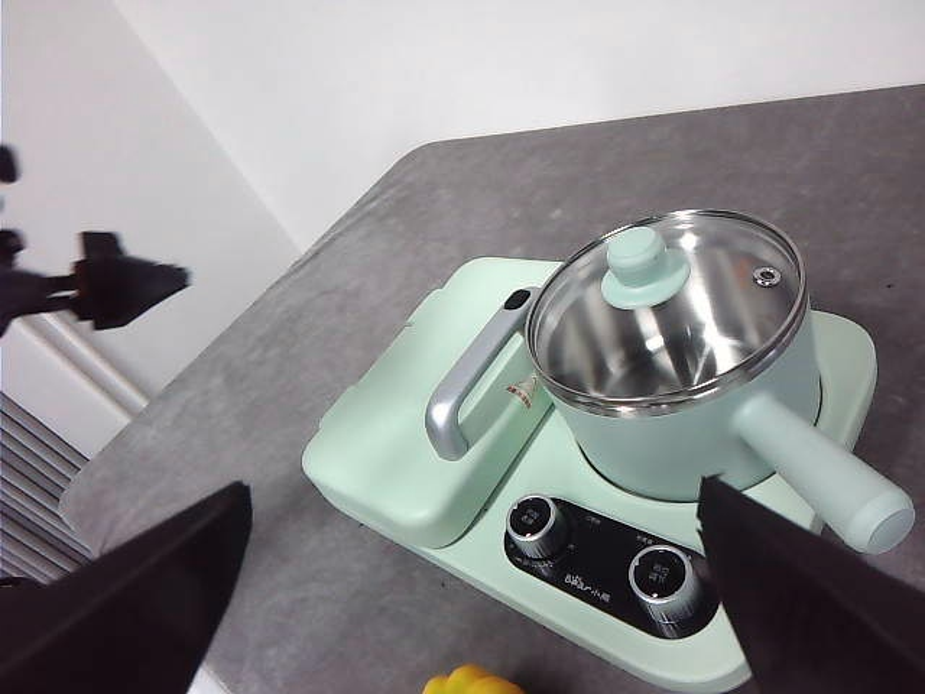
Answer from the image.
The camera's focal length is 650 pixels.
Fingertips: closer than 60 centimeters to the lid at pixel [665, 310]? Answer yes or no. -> Yes
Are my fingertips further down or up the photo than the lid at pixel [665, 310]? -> Down
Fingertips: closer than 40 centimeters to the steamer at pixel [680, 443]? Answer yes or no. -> Yes
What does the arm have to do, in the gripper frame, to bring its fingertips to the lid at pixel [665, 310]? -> 10.5 centimeters right, 4.0 centimeters down, 23.9 centimeters forward
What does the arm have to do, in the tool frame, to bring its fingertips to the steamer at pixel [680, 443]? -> 10.6 centimeters right, 9.8 centimeters down, 19.3 centimeters forward
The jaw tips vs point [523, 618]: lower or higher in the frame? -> Higher
